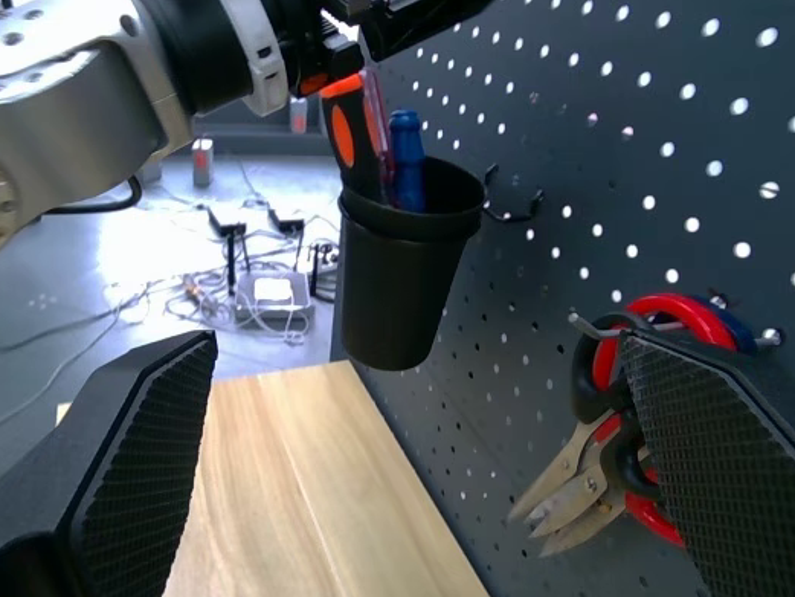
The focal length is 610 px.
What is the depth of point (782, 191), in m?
0.196
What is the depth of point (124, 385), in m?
0.076
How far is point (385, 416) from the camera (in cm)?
57.6
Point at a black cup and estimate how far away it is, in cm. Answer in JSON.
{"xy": [389, 238], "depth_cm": 29.2}
